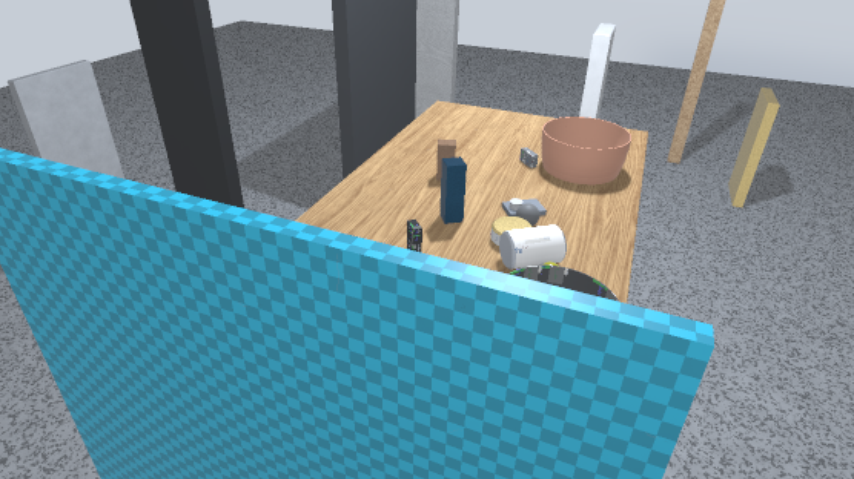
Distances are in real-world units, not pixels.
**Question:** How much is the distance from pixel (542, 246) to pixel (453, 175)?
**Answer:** roughly 24.1 cm

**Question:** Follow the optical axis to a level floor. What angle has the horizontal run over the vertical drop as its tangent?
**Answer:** roughly 57°

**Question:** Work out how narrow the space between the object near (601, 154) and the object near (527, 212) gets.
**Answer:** roughly 21.9 cm

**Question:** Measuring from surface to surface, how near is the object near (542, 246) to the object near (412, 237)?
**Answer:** roughly 15.3 cm

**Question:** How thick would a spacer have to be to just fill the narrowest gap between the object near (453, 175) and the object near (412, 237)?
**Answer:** roughly 11.8 cm

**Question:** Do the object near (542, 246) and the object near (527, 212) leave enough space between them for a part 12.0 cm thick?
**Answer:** no

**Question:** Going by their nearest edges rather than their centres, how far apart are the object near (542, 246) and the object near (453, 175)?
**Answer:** roughly 13.9 cm

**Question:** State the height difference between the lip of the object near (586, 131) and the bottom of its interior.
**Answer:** roughly 10.0 cm

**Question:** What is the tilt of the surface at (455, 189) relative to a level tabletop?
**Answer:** roughly 90°

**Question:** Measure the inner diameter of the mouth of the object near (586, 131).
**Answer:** roughly 21.5 cm

